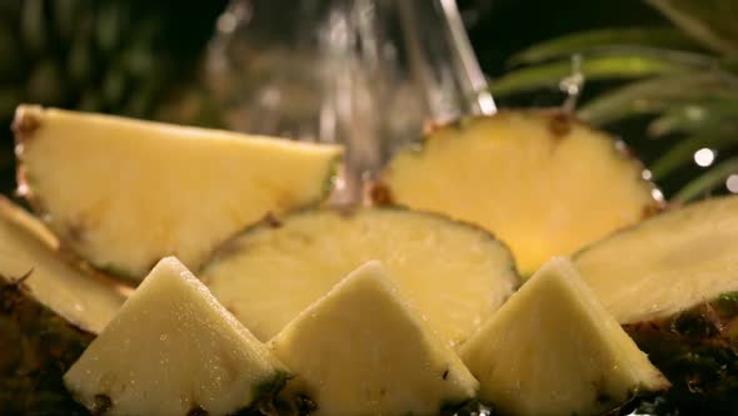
- Next: the pineapple leaf at pixel (602, 68) or the cut pineapple half at pixel (156, 183), which is closer to the camera? Tell me briefly.
- The cut pineapple half.
- Along its longest axis, how long is the cut pineapple half at pixel (156, 183)? Tell me briefly.
- Around 10.8 centimeters, longest side.
